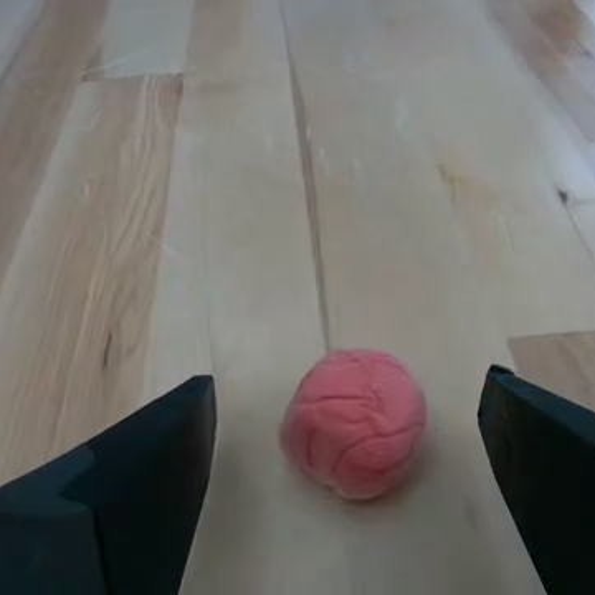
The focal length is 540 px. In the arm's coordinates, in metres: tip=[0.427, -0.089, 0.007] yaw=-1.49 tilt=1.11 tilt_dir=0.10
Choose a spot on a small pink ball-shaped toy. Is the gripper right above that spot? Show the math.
Small pink ball-shaped toy: at (356, 422)
Going straight down, the gripper lands at: (344, 396)
Gap right in the image ≈ 0.001 m
Gap up in the image ≈ -0.009 m
Image right, in the arm's axes = (cos(yaw), sin(yaw)) = (cos(-1.49), sin(-1.49)) = (0.081, -0.997)
Image up, in the arm's axes = (-sin(yaw), cos(yaw)) = (0.997, 0.081)
Move = gap right · image right + gap up · image up = 0.001 · (0.081, -0.997) + (-0.009) · (0.997, 0.081) = (-0.009, -0.002) m
New position = tip + move = (0.427, -0.089) + (-0.009, -0.002) = (0.418, -0.091) m
Distance to move = √((-0.009)² + (-0.002)²) = 0.009 m
Lined up (within 0.02 m)? 0.009 < 0.02, so yes
